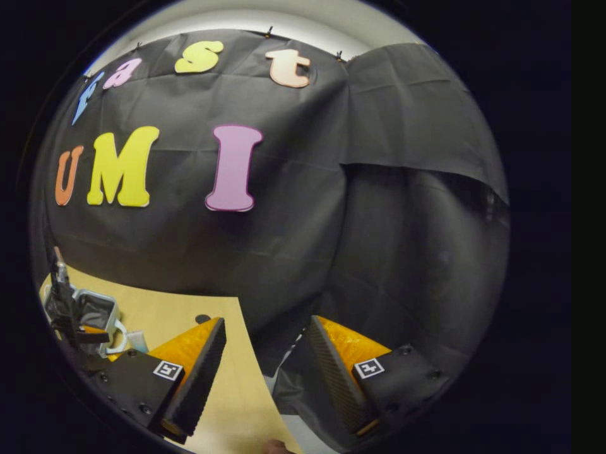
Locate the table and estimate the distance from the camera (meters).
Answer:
(237, 391), 0.312 meters

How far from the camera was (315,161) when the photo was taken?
0.772 metres

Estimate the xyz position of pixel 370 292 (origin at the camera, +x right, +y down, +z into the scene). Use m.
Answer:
(0.259, 0.263, 0.709)

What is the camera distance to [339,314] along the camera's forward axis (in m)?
0.790

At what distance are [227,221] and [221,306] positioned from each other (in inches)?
14.00

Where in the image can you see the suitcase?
(95, 312)

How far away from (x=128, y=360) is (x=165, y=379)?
0.079 ft

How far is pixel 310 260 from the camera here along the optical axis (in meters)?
0.834

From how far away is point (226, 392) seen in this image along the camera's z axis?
0.297 m

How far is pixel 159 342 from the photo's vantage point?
38.5 cm

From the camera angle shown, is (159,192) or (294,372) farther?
(294,372)

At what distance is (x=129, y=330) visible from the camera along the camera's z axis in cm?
37.6

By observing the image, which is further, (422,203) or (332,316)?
(332,316)

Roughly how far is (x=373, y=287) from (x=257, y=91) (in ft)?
2.983

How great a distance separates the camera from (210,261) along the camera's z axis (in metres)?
0.668

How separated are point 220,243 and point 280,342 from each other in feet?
2.161

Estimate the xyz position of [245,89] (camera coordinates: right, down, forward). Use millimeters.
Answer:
(-170, -576, 580)

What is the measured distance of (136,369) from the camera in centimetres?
4.3
